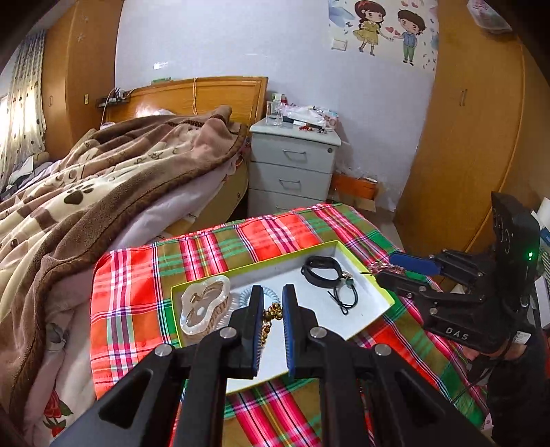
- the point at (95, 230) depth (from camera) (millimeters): 358
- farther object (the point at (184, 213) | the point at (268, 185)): point at (268, 185)
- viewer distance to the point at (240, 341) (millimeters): 76
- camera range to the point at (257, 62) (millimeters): 1010
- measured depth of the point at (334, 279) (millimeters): 328
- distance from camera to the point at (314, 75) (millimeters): 1004
